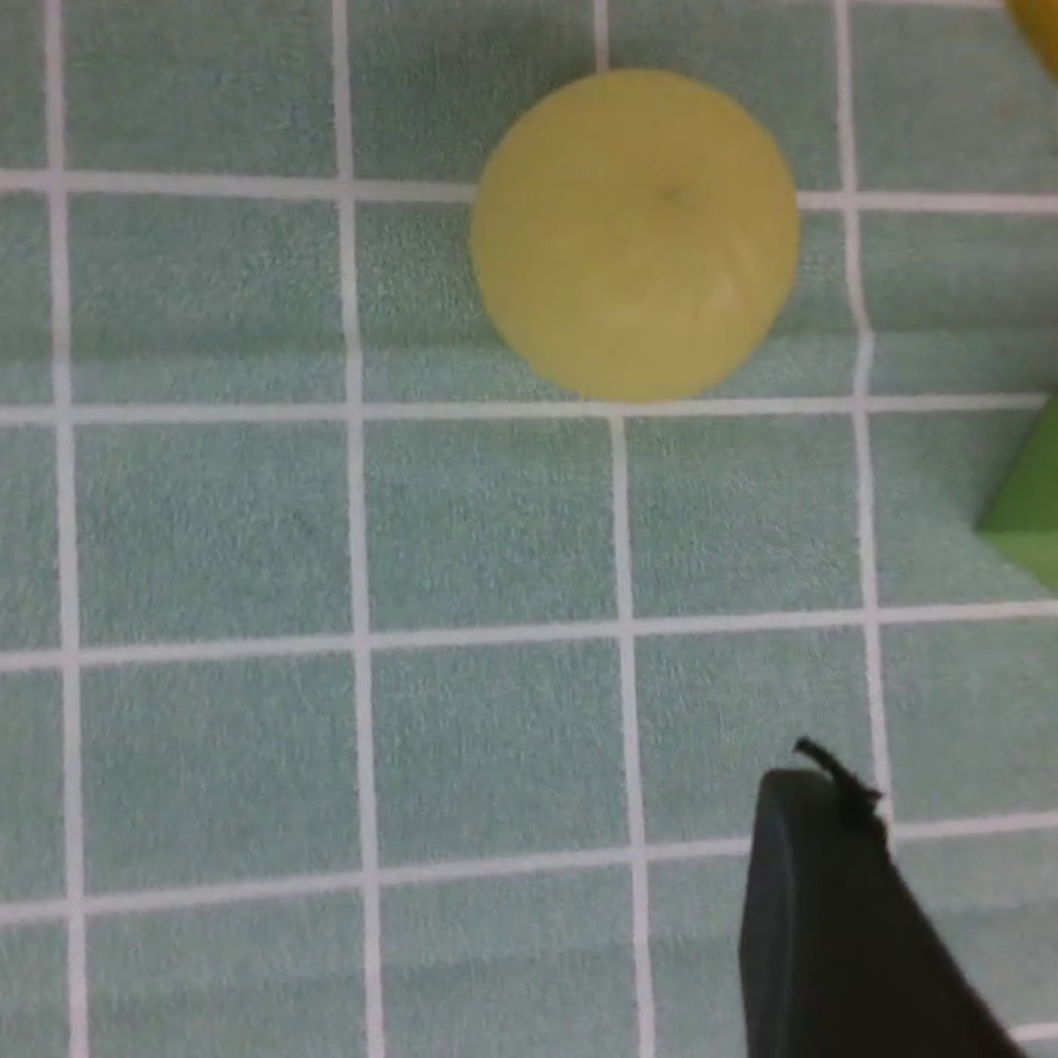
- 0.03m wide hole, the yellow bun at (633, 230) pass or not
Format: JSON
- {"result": false}
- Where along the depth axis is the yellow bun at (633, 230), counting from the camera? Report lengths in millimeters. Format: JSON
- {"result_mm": 212}
